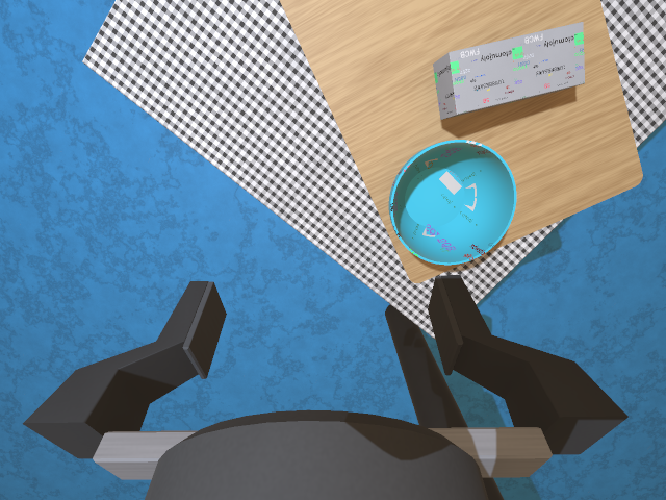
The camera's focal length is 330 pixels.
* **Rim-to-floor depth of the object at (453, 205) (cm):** 6.2
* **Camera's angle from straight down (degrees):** 16
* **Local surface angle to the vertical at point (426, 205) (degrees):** 90
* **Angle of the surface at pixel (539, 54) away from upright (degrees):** 82
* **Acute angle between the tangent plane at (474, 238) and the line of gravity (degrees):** 18
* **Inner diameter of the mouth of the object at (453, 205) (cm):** 11.6
